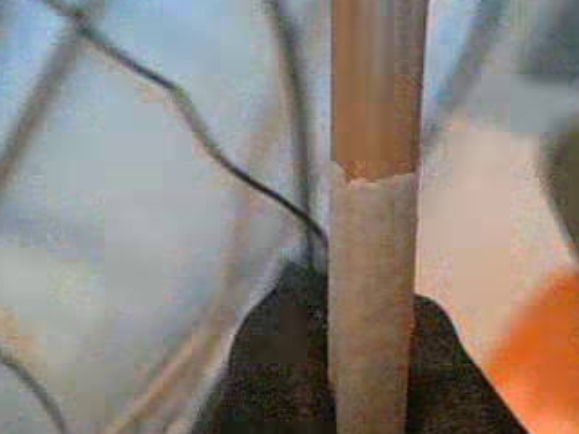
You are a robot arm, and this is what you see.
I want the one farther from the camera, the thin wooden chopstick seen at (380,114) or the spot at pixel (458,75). the spot at pixel (458,75)
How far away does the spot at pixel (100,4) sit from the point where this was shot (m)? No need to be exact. 0.39m
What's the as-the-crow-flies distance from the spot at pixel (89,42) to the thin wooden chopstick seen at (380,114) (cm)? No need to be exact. 36cm
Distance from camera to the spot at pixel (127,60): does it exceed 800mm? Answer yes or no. no
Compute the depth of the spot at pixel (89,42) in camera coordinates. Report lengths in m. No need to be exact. 0.39m
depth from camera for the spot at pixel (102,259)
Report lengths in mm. 430mm
